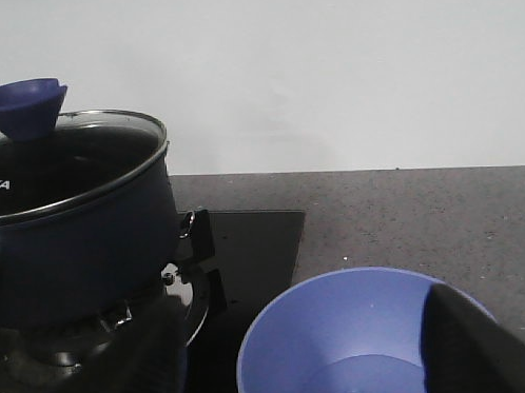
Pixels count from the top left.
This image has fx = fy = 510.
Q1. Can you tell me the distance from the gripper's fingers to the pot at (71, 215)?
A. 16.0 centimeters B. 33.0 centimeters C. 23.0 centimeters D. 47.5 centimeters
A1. C

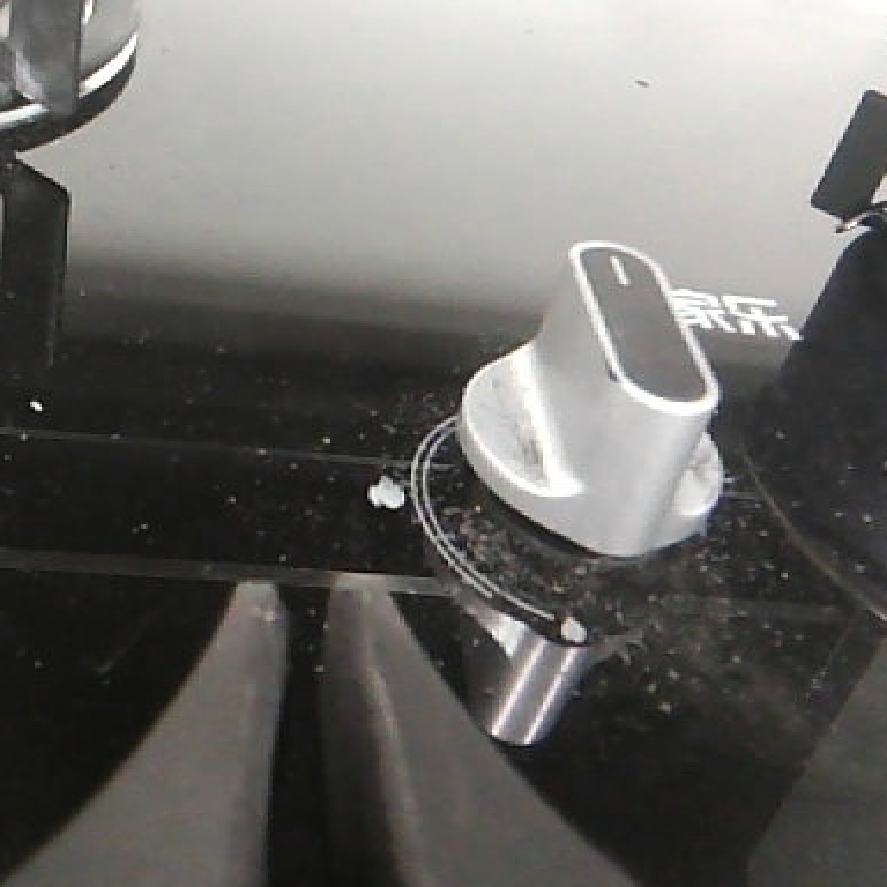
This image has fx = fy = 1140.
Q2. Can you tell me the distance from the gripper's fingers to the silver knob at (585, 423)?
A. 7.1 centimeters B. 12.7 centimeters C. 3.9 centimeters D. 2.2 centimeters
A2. A

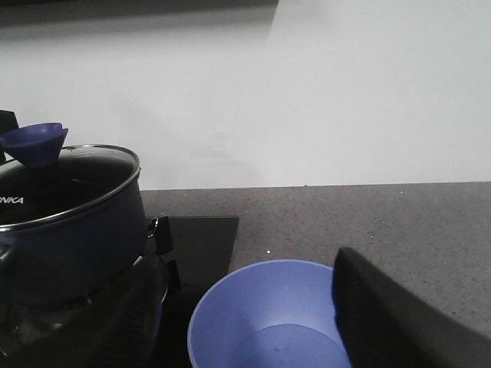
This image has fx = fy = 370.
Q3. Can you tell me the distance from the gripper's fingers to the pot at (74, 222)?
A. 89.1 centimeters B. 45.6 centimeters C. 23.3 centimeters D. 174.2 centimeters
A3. C

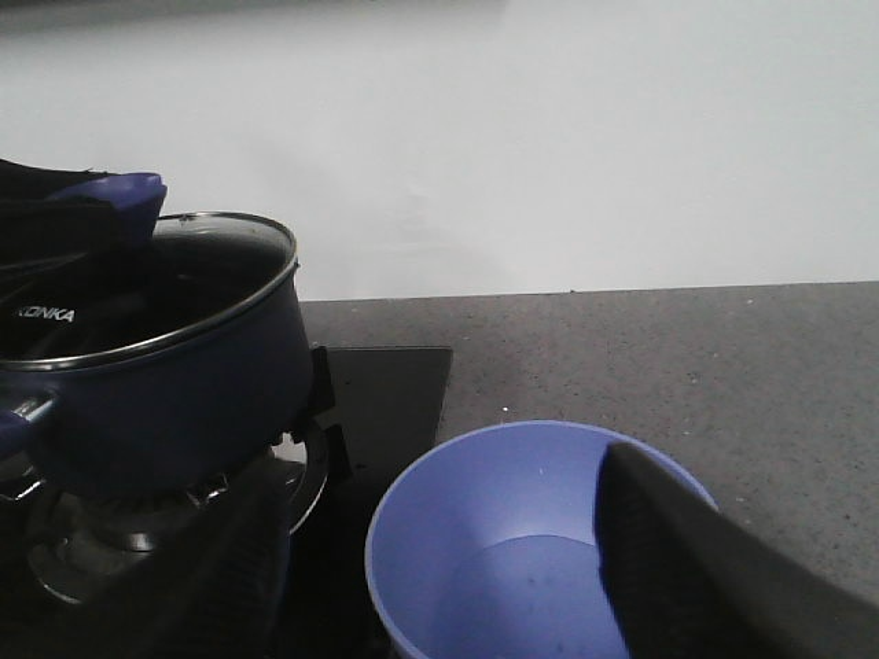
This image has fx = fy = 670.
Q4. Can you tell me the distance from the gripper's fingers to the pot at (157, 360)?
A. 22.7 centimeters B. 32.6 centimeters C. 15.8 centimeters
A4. A

